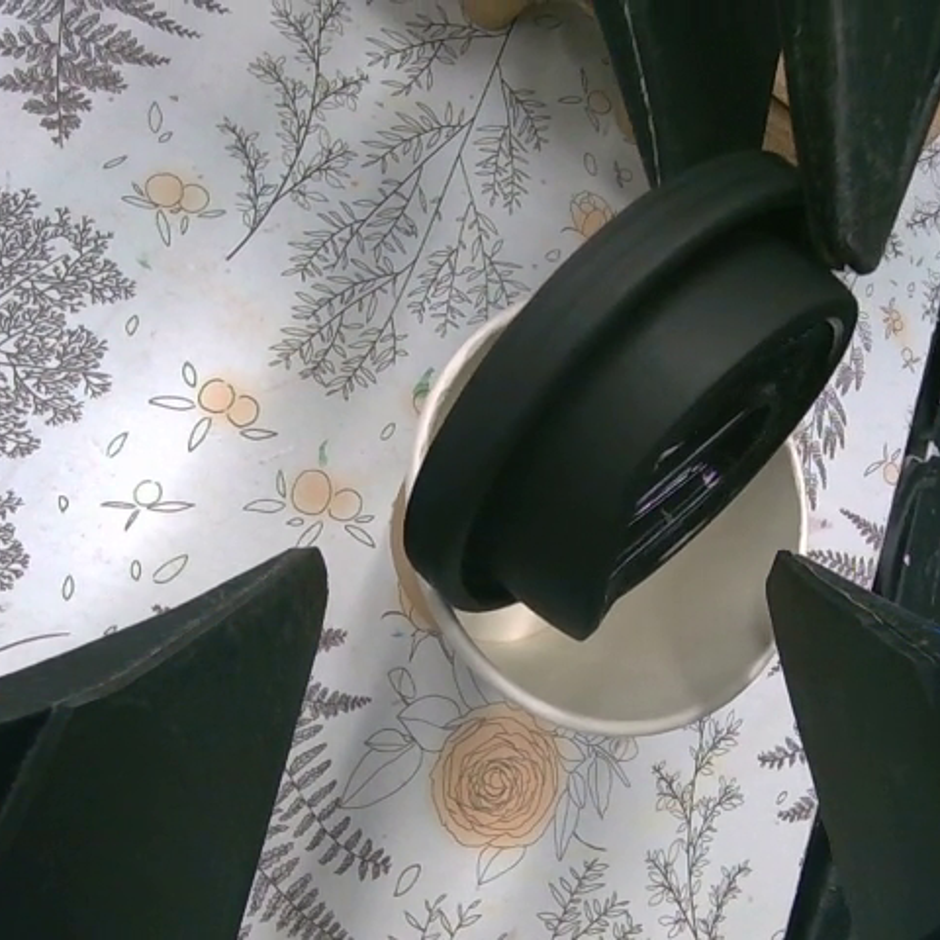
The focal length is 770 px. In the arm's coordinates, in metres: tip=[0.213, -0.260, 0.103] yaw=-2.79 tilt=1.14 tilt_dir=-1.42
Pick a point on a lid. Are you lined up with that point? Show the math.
Lid: pixel (655, 373)
Going straight down, the gripper lands at: (547, 569)
Offset right in the picture ≈ -0.011 m, after correcting for the viewing angle (in raw pixels, the point is right of the landing spot)
Offset up in the picture ≈ 0.018 m
Picture right, in the arm's axes = (cos(yaw), sin(yaw)) = (cos(-2.79), sin(-2.79)) = (-0.939, -0.344)
Picture up, in the arm's axes = (-sin(yaw), cos(yaw)) = (0.344, -0.939)
Move = offset right × picture right + offset up × picture up = -0.011 × (-0.939, -0.344) + 0.018 × (0.344, -0.939) = (0.017, -0.013) m
Target = tip + move = (0.213, -0.260) + (0.017, -0.013) = (0.230, -0.273) m
Length of the move = √(0.017² + (-0.013)²) = 0.021 m
Lined up (within 0.02 m)? 0.021 ≥ 0.02, so no
